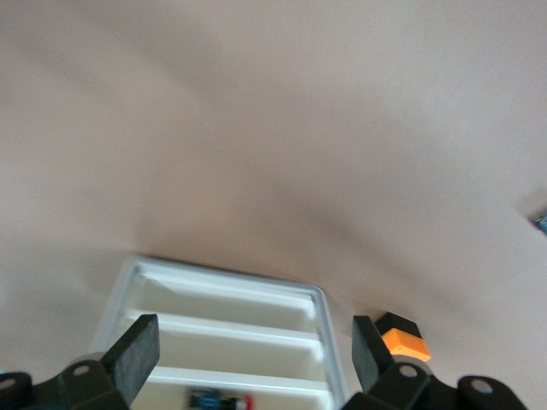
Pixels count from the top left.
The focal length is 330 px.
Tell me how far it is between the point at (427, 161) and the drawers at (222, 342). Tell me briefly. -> 34.4 cm or so.
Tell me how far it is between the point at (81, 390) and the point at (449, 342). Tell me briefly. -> 68.4 cm or so.
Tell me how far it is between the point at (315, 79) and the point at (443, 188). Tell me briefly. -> 21.7 cm or so.
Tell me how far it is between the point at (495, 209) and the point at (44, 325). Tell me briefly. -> 72.1 cm or so.
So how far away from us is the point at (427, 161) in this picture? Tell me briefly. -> Roughly 39.3 cm from the viewpoint.
